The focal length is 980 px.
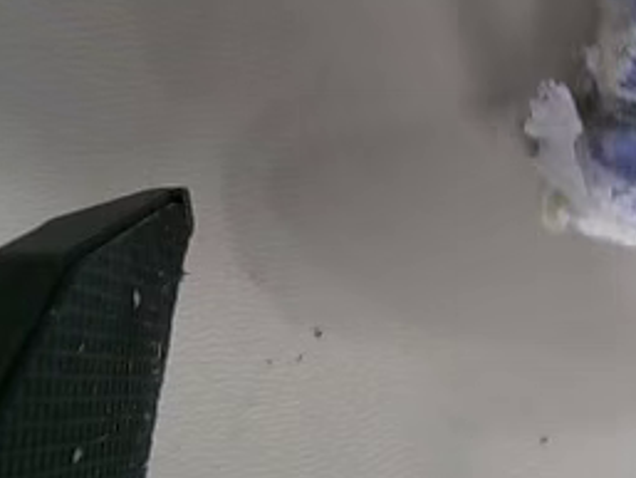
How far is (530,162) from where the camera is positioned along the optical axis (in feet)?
0.384

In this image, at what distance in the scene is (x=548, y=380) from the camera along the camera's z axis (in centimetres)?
12.6

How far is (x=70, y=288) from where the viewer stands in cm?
7.6

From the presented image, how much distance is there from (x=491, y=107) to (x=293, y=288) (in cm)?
3.2

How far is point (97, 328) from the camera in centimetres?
8.2

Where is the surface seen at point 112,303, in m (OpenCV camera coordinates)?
(-0.017, 0.005, 0.085)

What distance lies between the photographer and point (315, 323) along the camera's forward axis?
0.123 metres

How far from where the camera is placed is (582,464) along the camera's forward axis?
0.129 meters

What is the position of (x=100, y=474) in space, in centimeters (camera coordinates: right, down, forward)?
(-1.7, 1.9, 8.3)

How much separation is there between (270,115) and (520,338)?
42 mm

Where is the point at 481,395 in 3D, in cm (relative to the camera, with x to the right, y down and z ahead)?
(2.1, 2.0, 12.7)

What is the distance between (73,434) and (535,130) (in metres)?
0.060

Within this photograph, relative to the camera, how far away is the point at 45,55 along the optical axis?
0.374 ft

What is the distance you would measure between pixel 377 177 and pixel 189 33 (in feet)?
0.091

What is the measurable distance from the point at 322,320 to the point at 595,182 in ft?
0.124

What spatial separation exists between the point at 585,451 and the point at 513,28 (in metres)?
0.057

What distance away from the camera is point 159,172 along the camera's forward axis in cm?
11.7

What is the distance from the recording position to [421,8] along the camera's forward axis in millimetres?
114
